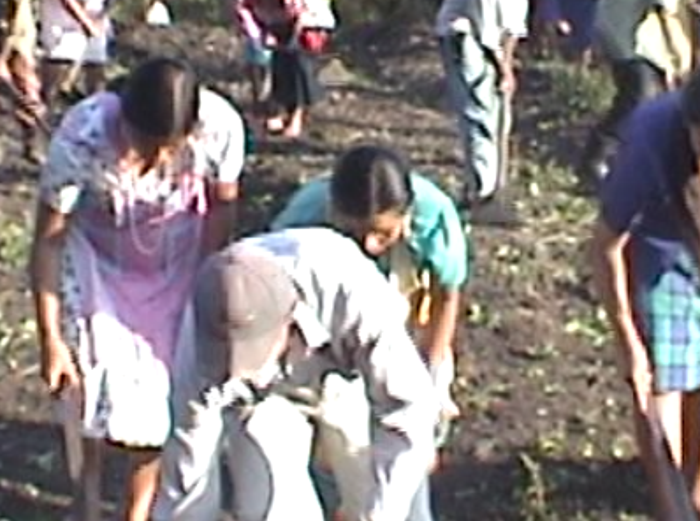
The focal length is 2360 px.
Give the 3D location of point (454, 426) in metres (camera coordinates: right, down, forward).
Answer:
(0.32, 0.52, 7.31)

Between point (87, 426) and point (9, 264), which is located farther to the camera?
point (9, 264)

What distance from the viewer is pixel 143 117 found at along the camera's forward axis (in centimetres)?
553

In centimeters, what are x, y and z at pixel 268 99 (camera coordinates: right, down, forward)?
(-45, -89, 1303)

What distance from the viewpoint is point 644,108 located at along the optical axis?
19.1 feet

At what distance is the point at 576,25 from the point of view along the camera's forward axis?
15.1m

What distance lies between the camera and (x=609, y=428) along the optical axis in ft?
23.7

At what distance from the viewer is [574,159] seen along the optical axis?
12100mm

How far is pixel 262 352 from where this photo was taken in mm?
4841

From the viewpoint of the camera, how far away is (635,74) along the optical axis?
10.1 meters

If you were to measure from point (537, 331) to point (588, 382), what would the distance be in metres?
0.65

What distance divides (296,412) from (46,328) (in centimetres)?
100

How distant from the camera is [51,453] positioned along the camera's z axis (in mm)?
7194

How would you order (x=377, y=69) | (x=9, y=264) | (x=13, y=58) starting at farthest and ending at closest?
(x=377, y=69), (x=13, y=58), (x=9, y=264)

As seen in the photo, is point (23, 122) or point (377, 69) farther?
point (377, 69)

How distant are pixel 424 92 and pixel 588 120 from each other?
2.13 metres

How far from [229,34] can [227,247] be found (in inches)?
480

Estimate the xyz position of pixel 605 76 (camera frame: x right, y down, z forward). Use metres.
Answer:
(1.50, -1.08, 13.82)

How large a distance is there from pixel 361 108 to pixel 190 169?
833 cm

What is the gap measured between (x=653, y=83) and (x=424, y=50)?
655cm

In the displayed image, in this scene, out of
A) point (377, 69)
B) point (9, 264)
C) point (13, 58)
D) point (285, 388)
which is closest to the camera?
point (285, 388)

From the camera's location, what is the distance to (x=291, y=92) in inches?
507

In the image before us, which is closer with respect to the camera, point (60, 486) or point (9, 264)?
point (60, 486)
